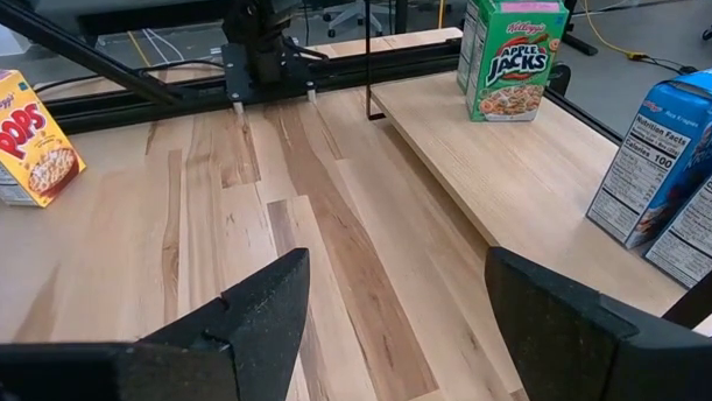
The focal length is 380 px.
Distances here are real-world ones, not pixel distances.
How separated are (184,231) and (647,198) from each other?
39.7cm

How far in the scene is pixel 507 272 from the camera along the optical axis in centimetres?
8.9

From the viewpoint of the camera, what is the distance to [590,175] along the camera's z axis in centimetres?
35.6

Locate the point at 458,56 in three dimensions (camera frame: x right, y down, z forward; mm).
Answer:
(175, -246, 636)

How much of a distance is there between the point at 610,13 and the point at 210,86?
409.5cm

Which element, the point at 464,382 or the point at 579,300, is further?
the point at 464,382

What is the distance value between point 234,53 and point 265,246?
398 millimetres

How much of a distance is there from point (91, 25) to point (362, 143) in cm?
65.8

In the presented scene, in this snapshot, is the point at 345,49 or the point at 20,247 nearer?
the point at 20,247

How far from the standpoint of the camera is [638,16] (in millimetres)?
3254

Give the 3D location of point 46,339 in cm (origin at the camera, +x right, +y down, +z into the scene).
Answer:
(-24.2, 10.8, 30.1)

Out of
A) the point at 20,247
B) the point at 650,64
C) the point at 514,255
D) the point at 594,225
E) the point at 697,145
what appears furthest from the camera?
the point at 650,64

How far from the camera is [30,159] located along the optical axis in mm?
391

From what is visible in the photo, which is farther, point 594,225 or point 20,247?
point 20,247

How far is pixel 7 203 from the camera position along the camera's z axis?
16.02 inches

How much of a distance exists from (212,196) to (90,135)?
235mm

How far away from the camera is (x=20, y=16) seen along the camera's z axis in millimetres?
428

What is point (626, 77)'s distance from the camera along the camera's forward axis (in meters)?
2.433

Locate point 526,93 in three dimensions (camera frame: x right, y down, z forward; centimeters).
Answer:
(18.2, -11.4, 39.6)

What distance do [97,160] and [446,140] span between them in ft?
1.382

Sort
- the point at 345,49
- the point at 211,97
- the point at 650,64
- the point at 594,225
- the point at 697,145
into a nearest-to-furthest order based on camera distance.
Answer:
the point at 697,145, the point at 594,225, the point at 211,97, the point at 345,49, the point at 650,64

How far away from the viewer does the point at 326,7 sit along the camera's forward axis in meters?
3.265

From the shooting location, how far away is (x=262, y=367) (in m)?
0.071
